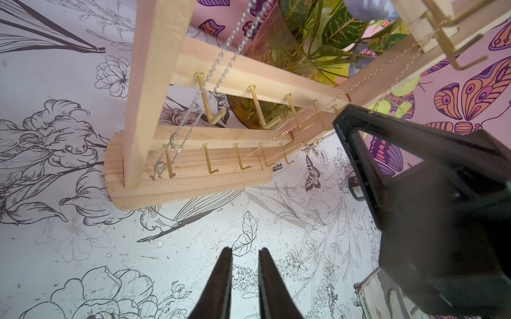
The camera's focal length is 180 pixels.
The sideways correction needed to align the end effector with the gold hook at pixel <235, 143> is 0.6 in left.
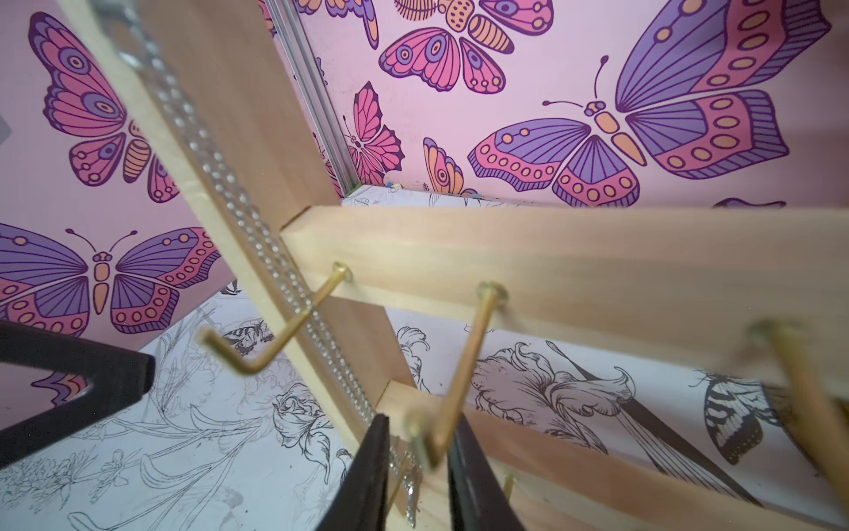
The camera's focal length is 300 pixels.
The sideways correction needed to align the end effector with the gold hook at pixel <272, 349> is 1.4 in left.
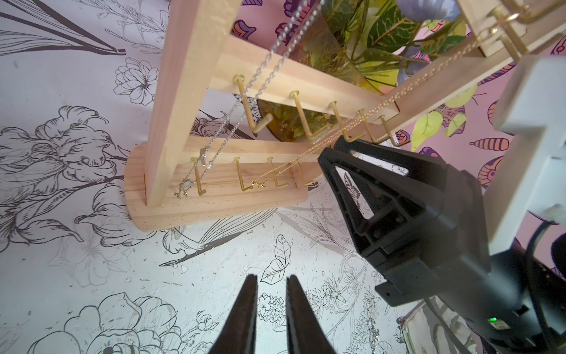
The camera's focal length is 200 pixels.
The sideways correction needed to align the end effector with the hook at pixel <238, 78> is 0.7 in left.
